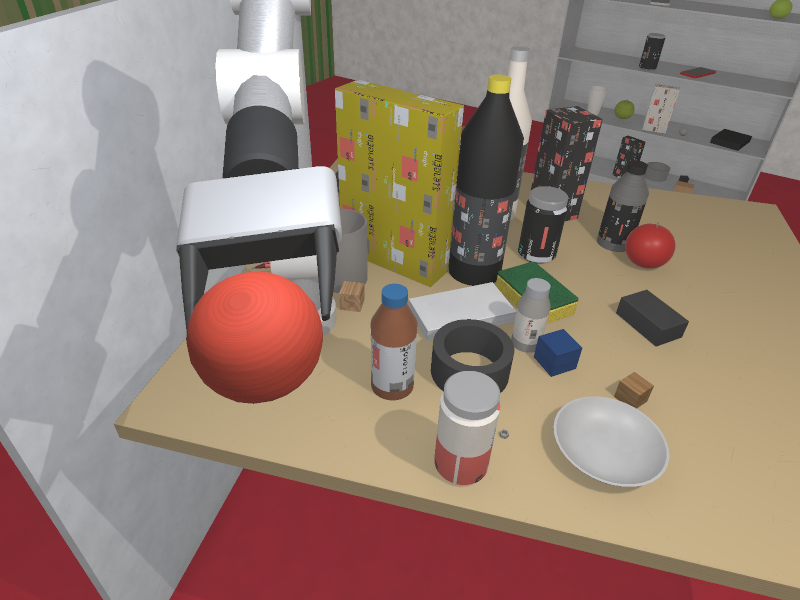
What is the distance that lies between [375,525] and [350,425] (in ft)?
2.66

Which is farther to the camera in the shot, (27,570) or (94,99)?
(27,570)

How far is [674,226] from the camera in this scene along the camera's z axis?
1066mm

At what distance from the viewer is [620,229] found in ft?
3.15

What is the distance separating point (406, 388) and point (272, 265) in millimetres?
230

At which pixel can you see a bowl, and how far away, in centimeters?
(611, 441), 65.2 centimeters

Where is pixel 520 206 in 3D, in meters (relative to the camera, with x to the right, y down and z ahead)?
(0.241, -0.187, 1.113)

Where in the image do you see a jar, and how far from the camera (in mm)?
[466, 427], 541 mm

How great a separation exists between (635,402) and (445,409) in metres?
0.28

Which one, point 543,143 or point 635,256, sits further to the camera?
point 543,143

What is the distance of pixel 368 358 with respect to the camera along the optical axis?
2.484ft

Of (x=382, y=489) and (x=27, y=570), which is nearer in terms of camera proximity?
(x=382, y=489)

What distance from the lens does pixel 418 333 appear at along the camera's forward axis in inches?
31.52

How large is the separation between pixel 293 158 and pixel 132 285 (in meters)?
0.60

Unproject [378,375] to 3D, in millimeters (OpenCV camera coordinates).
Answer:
(-26, 92, 680)

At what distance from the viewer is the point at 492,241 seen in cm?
84.7

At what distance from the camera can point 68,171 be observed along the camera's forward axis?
2.452 ft

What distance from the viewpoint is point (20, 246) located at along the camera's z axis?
2.279 ft

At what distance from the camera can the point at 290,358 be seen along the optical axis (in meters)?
0.32
